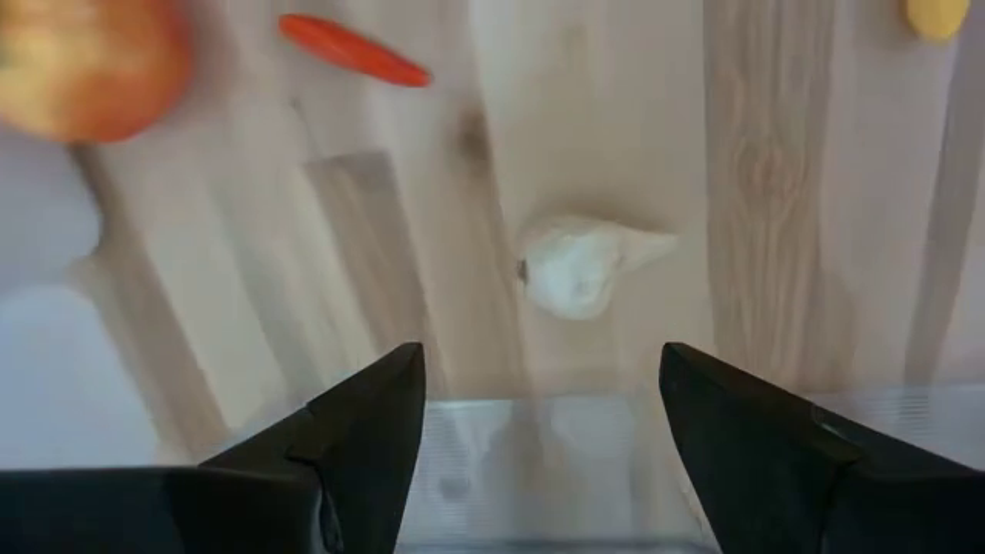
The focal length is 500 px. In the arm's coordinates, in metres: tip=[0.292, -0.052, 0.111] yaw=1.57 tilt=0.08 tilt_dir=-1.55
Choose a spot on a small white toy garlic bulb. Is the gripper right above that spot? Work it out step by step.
Small white toy garlic bulb: at (580, 266)
Going straight down, the gripper lands at: (542, 254)
Error right in the picture ≈ 0.014 m
Error up in the picture ≈ -0.004 m
Picture right, in the arm's axes = (cos(yaw), sin(yaw)) = (cos(1.57), sin(1.57)) = (0.001, 1.000)
Picture up, in the arm's axes = (-sin(yaw), cos(yaw)) = (-1.000, 0.001)
Move = error right × picture right + error up × picture up = 0.014 × (0.001, 1.000) + (-0.004) × (-1.000, 0.001) = (0.004, 0.014) m
New position = tip + move = (0.292, -0.052) + (0.004, 0.014) = (0.296, -0.038) m
Length of the move = √(0.004² + 0.014²) = 0.015 m
Lined up (within 0.02 m)? 0.015 < 0.02, so yes
